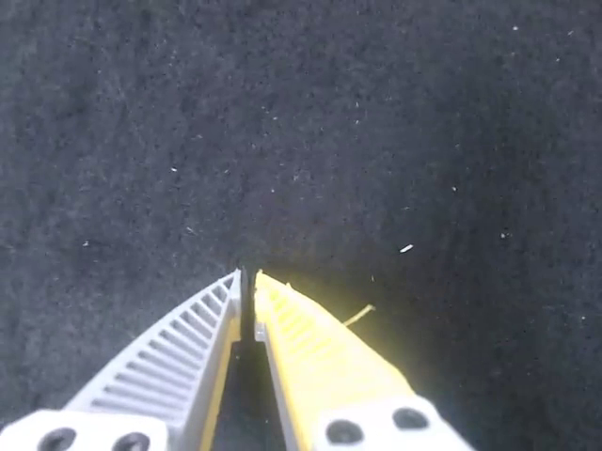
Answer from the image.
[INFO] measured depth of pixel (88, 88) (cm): 13.6
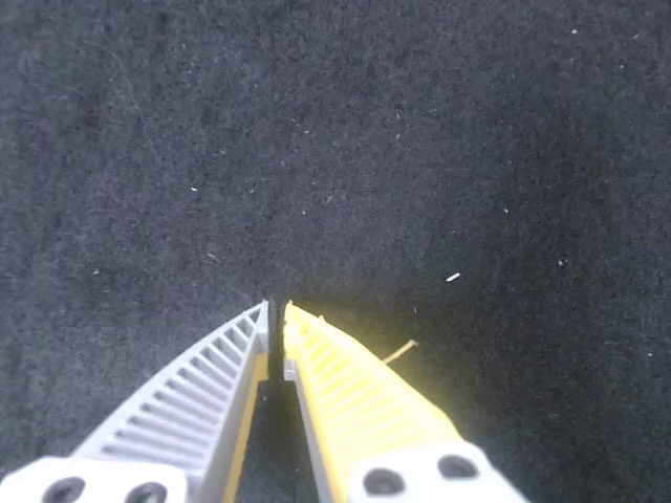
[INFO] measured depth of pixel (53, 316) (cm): 13.2
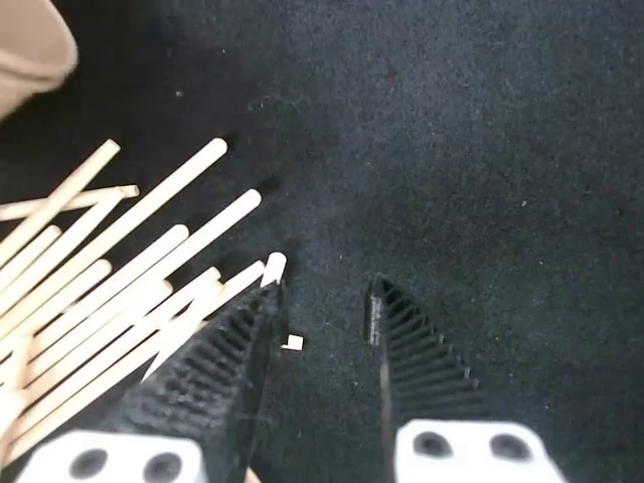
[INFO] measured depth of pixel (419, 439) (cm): 8.1
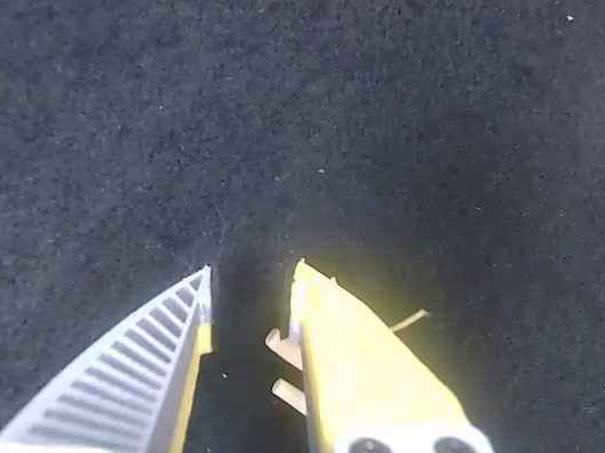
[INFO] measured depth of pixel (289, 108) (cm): 14.1
